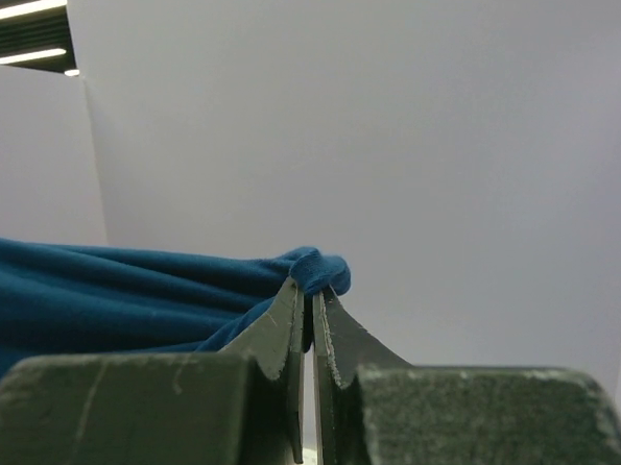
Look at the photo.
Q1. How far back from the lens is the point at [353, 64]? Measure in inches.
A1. Approx. 31.2 inches

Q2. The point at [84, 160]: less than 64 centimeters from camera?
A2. No

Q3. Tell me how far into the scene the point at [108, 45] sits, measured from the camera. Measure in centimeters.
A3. Approx. 98.7 centimeters

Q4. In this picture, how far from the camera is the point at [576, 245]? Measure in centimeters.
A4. Approx. 72.5 centimeters

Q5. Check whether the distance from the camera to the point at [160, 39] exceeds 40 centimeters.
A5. Yes

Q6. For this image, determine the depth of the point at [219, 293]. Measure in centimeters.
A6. Approx. 16.4 centimeters

